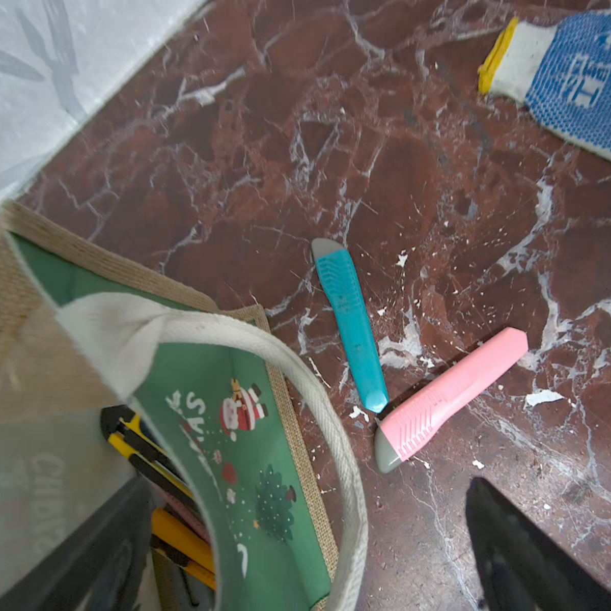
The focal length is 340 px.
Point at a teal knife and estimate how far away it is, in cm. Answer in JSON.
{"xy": [332, 259], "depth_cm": 32.2}
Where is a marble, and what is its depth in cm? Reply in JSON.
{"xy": [305, 119], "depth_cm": 37.1}
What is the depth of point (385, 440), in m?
0.28
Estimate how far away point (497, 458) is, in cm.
28.1
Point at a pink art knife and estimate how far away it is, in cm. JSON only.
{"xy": [417, 418], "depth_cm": 28.4}
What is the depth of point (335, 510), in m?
0.30
